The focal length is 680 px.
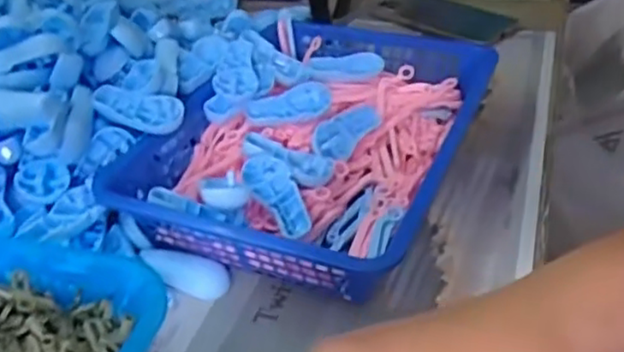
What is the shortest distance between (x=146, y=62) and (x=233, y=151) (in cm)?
9.4

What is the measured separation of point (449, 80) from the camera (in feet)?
1.914

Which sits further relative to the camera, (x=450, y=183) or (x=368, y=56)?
(x=368, y=56)

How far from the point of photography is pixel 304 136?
53.8 centimetres

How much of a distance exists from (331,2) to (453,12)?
157 millimetres

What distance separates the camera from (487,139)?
582 mm

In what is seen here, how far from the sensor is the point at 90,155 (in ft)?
1.617

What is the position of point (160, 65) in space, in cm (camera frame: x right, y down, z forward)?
(-11.5, -8.4, 51.7)

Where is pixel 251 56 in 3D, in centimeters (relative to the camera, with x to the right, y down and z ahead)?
(-5.1, -10.0, 56.5)

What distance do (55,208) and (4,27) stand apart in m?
0.147

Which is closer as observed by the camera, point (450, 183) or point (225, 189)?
point (225, 189)

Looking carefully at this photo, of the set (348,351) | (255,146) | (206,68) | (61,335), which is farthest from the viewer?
(206,68)

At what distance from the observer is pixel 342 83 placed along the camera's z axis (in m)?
0.589

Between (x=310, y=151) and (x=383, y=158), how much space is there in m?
0.060

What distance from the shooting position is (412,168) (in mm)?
521

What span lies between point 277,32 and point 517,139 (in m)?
0.238

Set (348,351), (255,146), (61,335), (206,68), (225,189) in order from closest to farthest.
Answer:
(348,351), (61,335), (225,189), (255,146), (206,68)

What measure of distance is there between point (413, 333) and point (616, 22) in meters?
1.133

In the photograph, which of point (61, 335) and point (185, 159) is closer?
point (61, 335)

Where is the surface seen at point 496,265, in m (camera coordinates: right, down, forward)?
(0.124, 0.061, 0.455)

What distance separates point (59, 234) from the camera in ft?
1.383

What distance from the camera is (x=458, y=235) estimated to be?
0.477m

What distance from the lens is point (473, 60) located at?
1.877 ft
